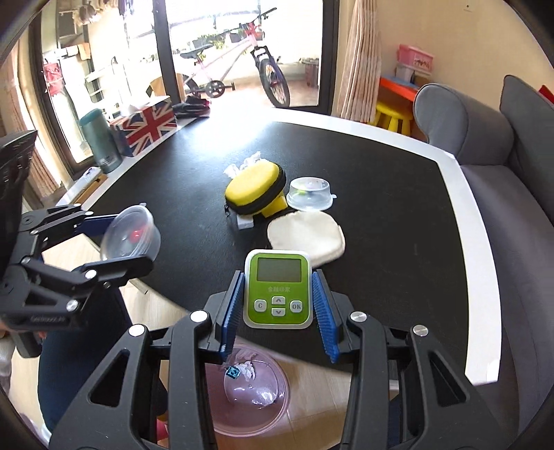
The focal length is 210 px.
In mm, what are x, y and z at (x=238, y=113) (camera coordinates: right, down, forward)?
(-108, -308, 527)

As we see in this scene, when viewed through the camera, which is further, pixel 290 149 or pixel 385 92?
pixel 385 92

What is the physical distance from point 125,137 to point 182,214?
299 mm

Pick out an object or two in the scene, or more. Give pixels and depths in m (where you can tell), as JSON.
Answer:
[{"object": "pink bin", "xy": [249, 404]}, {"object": "green timer", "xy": [277, 292], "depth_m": 0.117}, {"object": "yellow case", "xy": [254, 189], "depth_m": 0.228}]

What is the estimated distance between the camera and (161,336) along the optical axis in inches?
2.79

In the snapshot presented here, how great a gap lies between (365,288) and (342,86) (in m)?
1.404

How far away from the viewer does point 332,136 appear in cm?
41.9

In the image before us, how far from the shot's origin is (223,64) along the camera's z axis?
50.02 inches

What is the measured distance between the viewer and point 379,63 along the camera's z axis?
0.895 meters

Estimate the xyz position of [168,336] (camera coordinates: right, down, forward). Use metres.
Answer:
(-0.044, 0.046, 0.070)

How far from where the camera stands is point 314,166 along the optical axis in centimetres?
34.4

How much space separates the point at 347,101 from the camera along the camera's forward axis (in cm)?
115.0

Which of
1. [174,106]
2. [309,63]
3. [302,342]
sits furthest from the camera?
[309,63]

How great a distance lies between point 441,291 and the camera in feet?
0.621

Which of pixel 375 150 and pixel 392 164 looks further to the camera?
pixel 375 150

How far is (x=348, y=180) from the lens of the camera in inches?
12.57

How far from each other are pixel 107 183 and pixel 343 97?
1384 millimetres

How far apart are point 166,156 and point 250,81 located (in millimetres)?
1467
